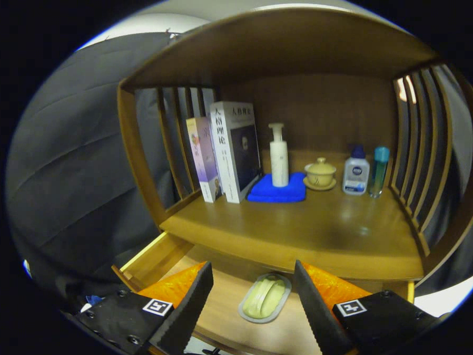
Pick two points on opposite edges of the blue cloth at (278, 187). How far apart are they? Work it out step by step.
True span: about 12.7 cm
Endpoints: (252, 187), (305, 187)
Apparent span = 305 - 252 = 53 px
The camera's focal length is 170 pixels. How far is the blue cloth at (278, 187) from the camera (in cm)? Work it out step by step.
Distance = focal length * true span / apparent span = 170 * 12.7 / 53 = 40.7 cm
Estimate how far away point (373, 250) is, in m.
0.216
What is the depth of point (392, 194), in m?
0.357
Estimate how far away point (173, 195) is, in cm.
87.4
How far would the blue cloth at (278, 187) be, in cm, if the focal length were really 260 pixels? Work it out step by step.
Distance = focal length * true span / apparent span = 260 * 12.7 / 53 = 62.3 cm
